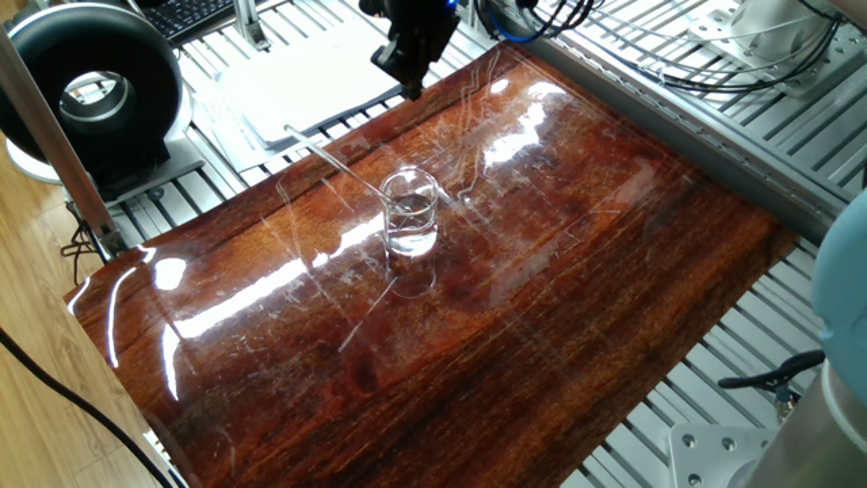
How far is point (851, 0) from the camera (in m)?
0.353
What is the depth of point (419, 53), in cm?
69.2
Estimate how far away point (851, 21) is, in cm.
36.4
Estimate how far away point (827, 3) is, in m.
0.371
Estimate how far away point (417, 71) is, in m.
0.733
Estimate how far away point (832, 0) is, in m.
0.364
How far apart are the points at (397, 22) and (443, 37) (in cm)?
9.4
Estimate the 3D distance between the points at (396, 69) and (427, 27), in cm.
6.3
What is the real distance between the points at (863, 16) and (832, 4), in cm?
2.1
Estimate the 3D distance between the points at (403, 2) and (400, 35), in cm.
3.9
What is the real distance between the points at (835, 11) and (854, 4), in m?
0.018
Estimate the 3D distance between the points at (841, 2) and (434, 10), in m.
0.367
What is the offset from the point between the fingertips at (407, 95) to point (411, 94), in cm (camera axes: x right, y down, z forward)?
0.6, 0.3, -1.7
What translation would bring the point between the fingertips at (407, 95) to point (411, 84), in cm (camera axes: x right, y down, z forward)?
0.6, -0.6, -3.0
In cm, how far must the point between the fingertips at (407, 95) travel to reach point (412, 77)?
4.7
